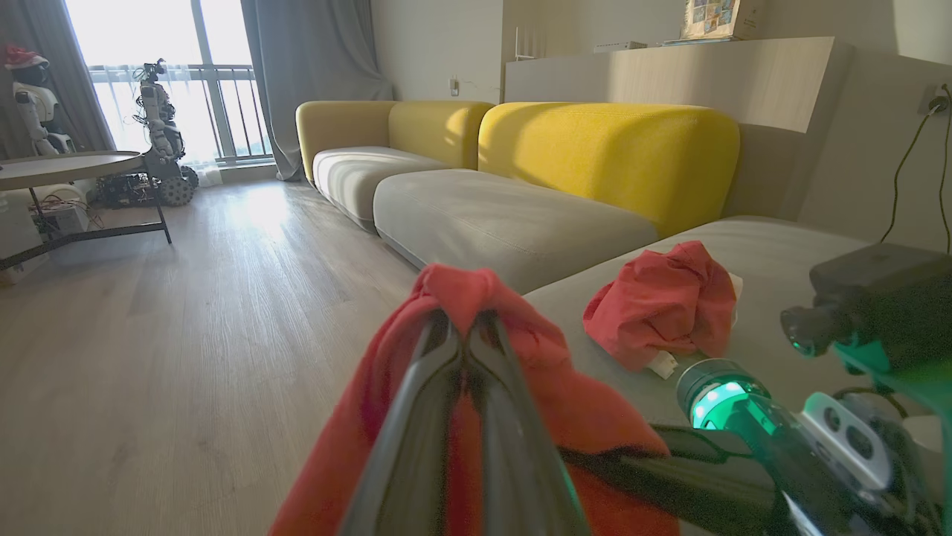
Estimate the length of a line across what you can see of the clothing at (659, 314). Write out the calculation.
Real span ≈ 12.8 cm
Edge pixels: (649, 251), (666, 349)
Span in the image = sqrt((666 - 649)^2 + (349 - 251)^2) = 99 px
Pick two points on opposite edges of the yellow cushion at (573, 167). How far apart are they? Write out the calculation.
Real span ≈ 110.6 cm
Edge pixels: (479, 164), (733, 173)
Span in the image = sqrt((733 - 479)^2 + (173 - 164)^2) = 254 px
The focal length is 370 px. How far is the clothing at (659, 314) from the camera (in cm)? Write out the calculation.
Distance from the camera = focal length * real span / span in the image = 370 * 12.8 / 99 = 47.8 cm
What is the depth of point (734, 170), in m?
1.190
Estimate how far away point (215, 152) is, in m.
3.200
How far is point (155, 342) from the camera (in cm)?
109.9
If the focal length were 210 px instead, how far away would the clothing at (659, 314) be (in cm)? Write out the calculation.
Distance from the camera = focal length * real span / span in the image = 210 * 12.8 / 99 = 27.2 cm
